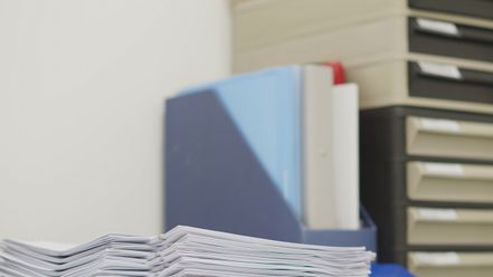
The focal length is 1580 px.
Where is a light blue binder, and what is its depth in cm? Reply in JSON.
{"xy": [268, 122], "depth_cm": 192.6}
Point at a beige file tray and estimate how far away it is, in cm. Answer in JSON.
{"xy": [405, 46], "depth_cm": 198.0}
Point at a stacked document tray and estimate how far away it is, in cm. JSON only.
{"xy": [462, 209], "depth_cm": 203.1}
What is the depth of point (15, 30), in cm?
195.2
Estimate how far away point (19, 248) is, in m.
1.63
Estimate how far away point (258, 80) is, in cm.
194.2
